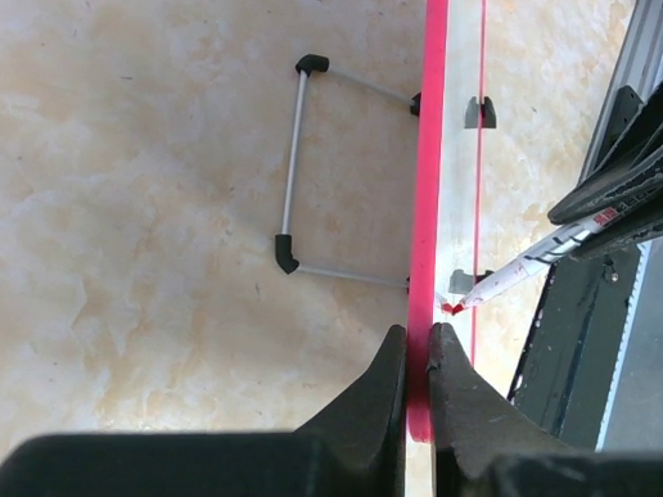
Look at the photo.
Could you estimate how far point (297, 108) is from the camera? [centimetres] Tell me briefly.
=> About 39.6 cm.
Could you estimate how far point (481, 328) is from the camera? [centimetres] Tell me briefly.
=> About 44.7 cm.
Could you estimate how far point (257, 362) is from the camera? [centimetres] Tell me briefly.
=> About 35.3 cm.
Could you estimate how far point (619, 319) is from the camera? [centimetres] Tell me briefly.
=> About 53.4 cm.
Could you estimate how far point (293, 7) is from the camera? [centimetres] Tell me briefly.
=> About 41.0 cm.
